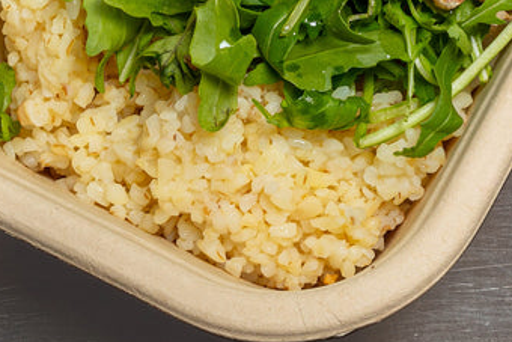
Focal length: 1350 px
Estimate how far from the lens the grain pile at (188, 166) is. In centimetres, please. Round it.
30 cm.
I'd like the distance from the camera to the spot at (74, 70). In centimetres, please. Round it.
31 cm.
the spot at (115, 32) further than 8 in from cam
Yes.
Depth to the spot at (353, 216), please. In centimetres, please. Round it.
29 cm.
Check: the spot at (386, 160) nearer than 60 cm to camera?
Yes.
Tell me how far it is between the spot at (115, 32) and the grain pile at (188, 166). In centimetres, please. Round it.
3 cm.
